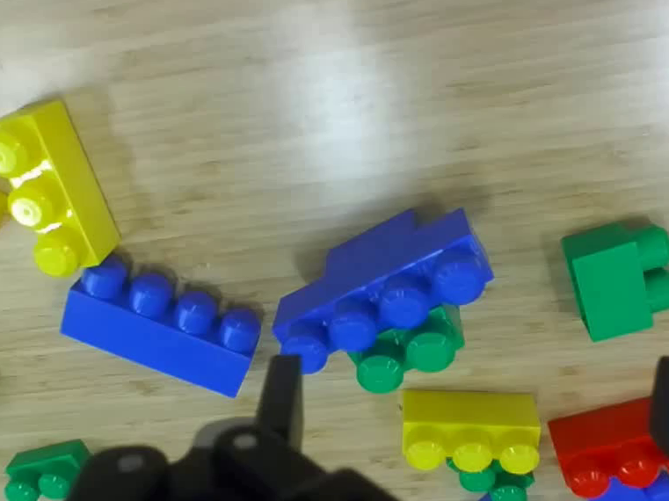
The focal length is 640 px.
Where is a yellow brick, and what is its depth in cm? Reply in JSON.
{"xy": [31, 142], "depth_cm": 36.3}
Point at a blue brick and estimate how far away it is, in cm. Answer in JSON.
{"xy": [168, 334], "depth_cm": 43.2}
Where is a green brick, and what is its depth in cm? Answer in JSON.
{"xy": [617, 257], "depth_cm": 38.7}
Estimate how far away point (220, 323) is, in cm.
45.2
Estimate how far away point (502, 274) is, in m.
0.43
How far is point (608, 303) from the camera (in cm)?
40.3
